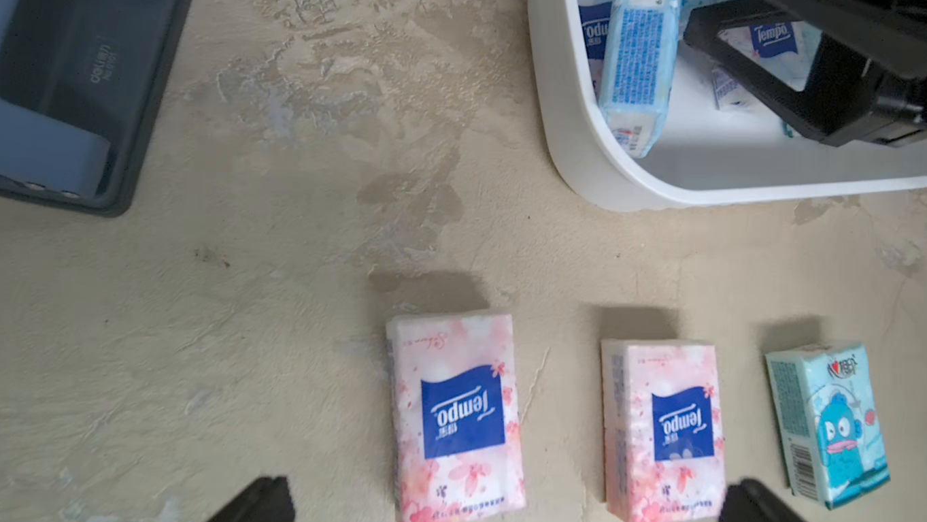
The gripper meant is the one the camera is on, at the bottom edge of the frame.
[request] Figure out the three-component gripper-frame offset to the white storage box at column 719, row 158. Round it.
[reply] Right: 5 inches, up: 0 inches and forward: 8 inches.
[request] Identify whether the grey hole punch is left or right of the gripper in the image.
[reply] Left.
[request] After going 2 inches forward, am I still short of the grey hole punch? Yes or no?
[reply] Yes.
